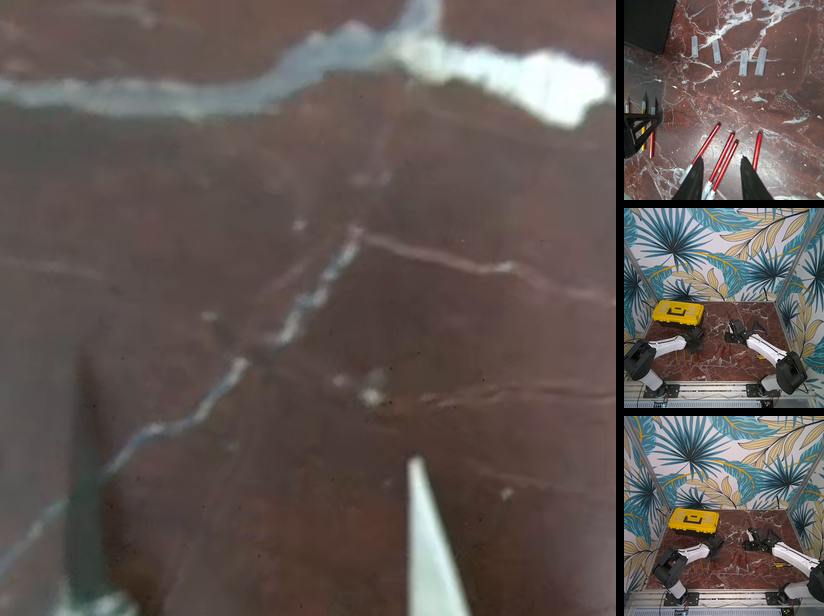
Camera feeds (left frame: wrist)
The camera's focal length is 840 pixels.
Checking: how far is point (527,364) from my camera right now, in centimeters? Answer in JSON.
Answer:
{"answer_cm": 8.6}
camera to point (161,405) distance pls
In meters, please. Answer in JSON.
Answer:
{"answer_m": 0.091}
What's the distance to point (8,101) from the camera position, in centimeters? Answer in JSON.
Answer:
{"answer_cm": 9.2}
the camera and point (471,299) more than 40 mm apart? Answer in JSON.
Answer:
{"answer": true}
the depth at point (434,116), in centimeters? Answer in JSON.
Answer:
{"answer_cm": 8.6}
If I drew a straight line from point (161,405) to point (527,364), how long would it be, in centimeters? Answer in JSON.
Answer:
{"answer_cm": 3.8}
